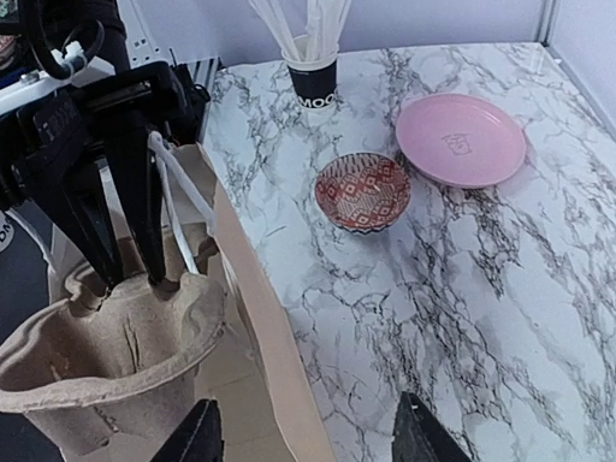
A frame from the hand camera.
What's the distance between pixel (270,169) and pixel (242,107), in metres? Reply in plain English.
A straight line from pixel (270,169) to pixel (242,107) would be 0.166 metres long.
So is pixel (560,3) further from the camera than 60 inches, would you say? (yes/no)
no
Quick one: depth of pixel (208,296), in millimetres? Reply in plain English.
In camera coordinates, pixel (208,296) has a depth of 182 millimetres.
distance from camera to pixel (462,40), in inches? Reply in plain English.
From the viewpoint of this photo, pixel (462,40) is 31.6 inches away.
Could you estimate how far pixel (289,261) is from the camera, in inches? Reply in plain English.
From the viewpoint of this photo, pixel (289,261) is 20.3 inches away.
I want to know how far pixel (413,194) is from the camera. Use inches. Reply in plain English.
Looking through the camera, pixel (413,194) is about 21.8 inches away.
